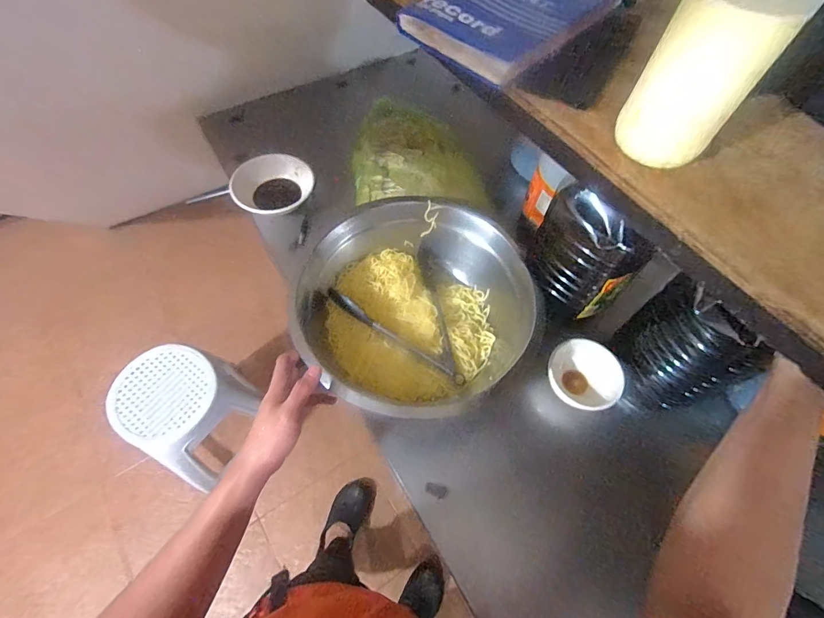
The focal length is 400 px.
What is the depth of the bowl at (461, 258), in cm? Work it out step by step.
Edge pixels: (288, 308), (539, 308)
Physical size ≈ 36.9 cm
Apparent size = 539 − 288 = 251 px
Distance from the camera = focal length × physical size ÷ apparent size = 400 × 36.9 ÷ 251 = 58.8 cm
